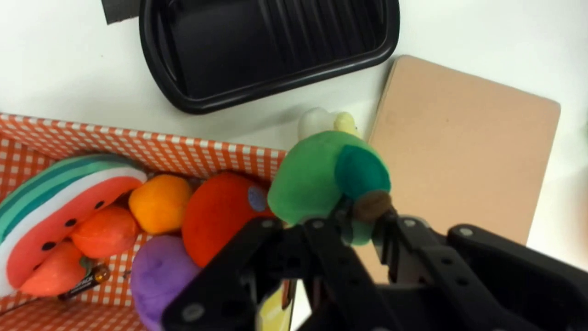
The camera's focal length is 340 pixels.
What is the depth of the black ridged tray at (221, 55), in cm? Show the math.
True span ~ 23.7 cm
Edges: (144, 57), (389, 57)
Apparent span = 389 - 144 = 245 px
Depth = focal length * true span / apparent span = 340 * 23.7 / 245 = 32.9 cm
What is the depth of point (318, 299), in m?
0.10
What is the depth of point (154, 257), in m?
0.28
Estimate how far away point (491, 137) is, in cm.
33.8
